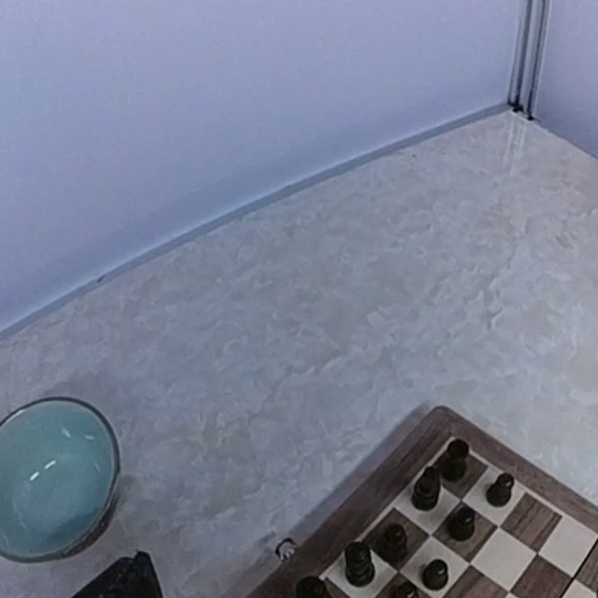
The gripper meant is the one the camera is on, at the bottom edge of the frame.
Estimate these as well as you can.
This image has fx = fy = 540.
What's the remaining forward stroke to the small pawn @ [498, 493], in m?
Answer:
0.174 meters.
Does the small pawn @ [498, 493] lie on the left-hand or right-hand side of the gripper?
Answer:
Right.
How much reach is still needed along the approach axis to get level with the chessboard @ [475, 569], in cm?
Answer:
13.8 centimeters.
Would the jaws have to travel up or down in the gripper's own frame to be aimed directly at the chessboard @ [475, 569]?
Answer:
Down.
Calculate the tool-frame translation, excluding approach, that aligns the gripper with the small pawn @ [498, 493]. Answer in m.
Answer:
0.079 meters right and 0.146 meters down.
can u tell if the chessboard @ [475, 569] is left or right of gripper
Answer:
Right.
